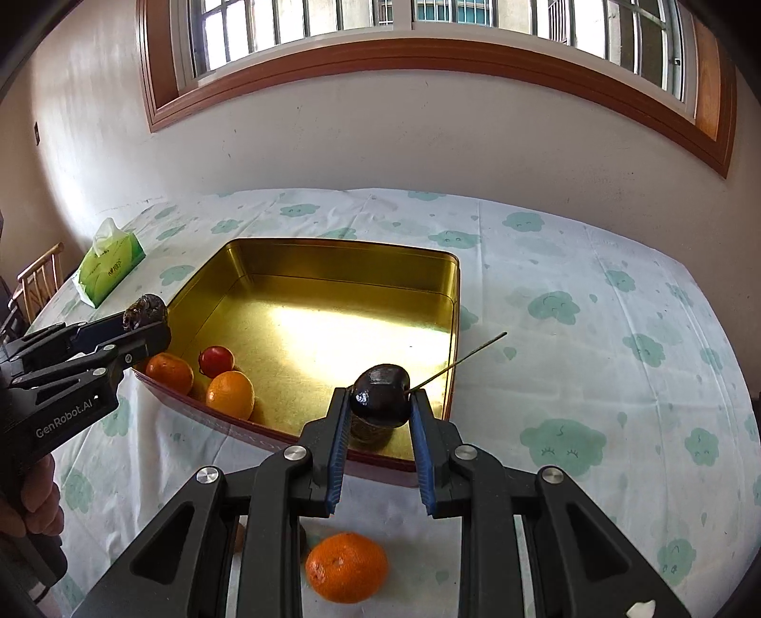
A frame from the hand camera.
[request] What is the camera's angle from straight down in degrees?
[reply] 46 deg
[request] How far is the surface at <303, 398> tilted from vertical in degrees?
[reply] 90 deg
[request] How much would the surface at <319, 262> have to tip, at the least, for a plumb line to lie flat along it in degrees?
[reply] 2 deg
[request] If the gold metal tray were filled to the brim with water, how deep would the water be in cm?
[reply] 5 centimeters
